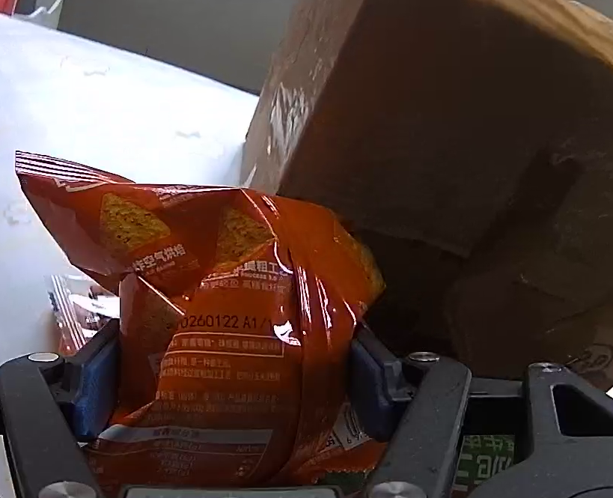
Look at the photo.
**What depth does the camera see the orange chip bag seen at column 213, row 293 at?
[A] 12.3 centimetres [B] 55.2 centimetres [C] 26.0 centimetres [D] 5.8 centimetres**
[A]

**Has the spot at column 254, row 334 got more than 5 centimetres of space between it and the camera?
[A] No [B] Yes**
[B]

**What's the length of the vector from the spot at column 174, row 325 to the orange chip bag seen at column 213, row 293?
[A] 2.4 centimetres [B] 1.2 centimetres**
[B]

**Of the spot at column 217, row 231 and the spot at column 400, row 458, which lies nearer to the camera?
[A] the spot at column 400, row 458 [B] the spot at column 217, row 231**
[A]

